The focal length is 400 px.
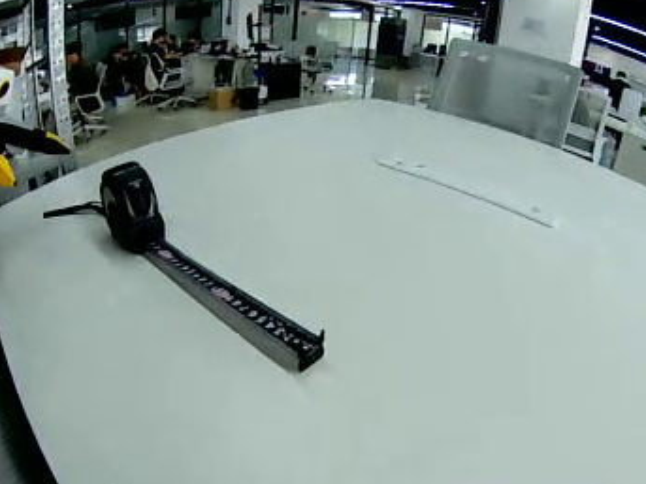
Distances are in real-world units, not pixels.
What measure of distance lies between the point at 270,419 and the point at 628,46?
7.477 meters

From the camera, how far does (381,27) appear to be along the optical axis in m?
6.025

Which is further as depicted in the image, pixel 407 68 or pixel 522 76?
pixel 407 68

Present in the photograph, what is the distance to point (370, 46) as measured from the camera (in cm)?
602.9

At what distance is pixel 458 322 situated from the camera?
31.7 centimetres

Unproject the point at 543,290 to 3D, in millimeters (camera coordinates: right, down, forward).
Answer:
(226, 43, 365)

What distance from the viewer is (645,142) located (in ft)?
7.211

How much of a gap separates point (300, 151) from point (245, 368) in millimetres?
520

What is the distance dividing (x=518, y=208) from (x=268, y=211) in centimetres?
36.3

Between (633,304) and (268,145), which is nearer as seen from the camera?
(633,304)

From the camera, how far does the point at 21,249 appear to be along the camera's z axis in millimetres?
419

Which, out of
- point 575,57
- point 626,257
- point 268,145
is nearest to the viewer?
point 626,257

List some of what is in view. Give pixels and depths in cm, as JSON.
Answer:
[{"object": "tape measure", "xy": [129, 202], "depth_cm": 37.8}]

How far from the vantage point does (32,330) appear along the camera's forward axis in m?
0.291

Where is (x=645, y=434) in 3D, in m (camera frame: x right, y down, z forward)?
(0.249, 0.135, 0.205)

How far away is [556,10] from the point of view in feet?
12.251

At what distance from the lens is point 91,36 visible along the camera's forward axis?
5131 millimetres

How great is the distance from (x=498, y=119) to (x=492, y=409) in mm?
1105
